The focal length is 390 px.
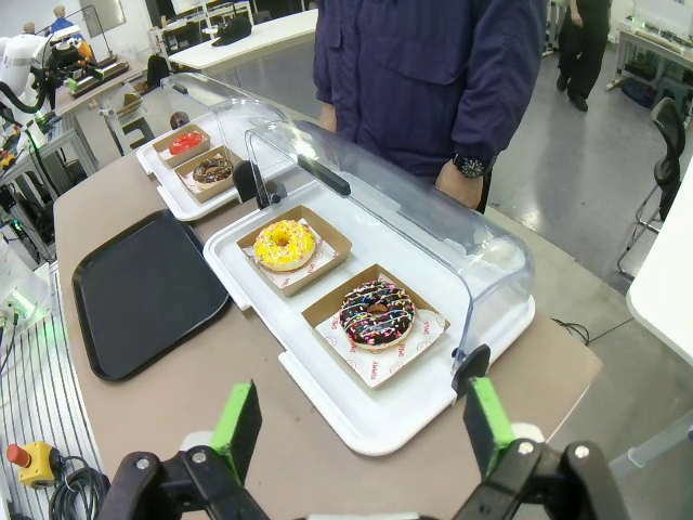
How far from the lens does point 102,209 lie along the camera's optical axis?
31.85 inches

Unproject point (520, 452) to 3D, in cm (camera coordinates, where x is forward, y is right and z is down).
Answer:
(8.7, 4.6, 4.6)

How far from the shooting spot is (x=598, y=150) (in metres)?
1.882

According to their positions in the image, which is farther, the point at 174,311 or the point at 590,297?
the point at 590,297

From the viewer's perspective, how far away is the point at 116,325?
567 mm

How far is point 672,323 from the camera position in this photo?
0.390 metres

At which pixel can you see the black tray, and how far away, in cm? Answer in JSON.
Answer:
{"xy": [145, 290], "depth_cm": 61.0}

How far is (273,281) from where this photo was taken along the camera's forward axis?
1.782 feet

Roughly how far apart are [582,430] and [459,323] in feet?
3.011

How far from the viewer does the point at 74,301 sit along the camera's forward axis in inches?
24.43

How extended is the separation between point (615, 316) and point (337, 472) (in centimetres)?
131.9

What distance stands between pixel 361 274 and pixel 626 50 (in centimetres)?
376.9

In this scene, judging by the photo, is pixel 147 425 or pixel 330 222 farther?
pixel 330 222

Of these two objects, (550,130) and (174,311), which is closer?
(174,311)

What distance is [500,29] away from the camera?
0.456m

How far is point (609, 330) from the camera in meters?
1.187

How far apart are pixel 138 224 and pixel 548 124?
241.2 cm

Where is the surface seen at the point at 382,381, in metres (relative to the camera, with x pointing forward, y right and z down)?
(0.419, 0.046, 0.120)
